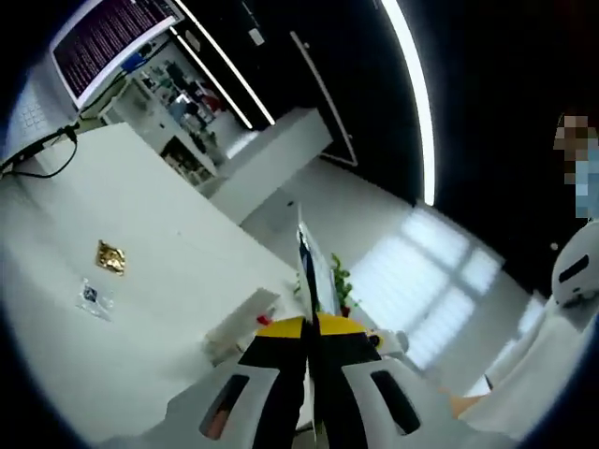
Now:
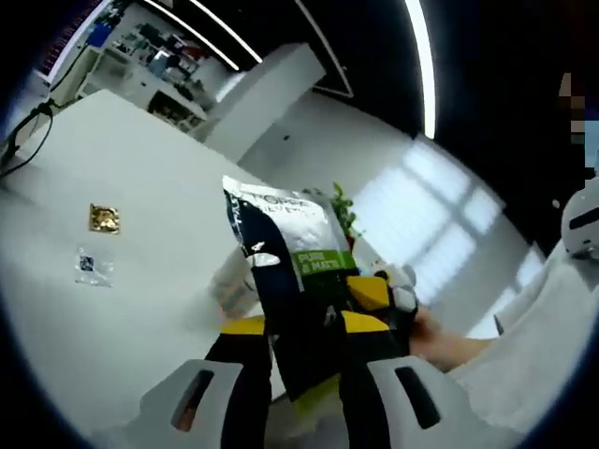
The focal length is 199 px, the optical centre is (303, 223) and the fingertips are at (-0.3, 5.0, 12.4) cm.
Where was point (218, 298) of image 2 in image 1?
[208, 354]
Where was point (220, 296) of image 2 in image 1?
[210, 353]
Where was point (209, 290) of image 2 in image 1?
[201, 345]
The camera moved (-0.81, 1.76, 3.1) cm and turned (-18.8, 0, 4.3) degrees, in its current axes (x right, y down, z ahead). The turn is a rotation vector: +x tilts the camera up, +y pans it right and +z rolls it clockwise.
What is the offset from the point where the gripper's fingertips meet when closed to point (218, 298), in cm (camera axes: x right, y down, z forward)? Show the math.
Same point in image 1: (208, 354)
Lens distortion: too large to triangulate
Depth by eye ≈ 31.2 cm
Right of the camera ≈ -15.1 cm
Down from the camera ≈ 13.4 cm
From the fingertips = (right, down, depth) − fingertips = (-15.1, 13.4, 31.2) − (-0.3, 5.0, 12.4) = (-14.8, 8.4, 18.8) cm
Would closing now pinch that exact spot? no
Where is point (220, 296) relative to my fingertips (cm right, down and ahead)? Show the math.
Same point in image 1: (210, 353)
Lens distortion: too large to triangulate
Depth by eye ≈ 31.1 cm
Right of the camera ≈ -14.6 cm
Down from the camera ≈ 12.9 cm
From the fingertips = (right, down, depth) − fingertips = (-14.6, 12.9, 31.1) − (-0.3, 5.0, 12.4) = (-14.3, 7.9, 18.7) cm
Would closing now pinch that exact spot? no
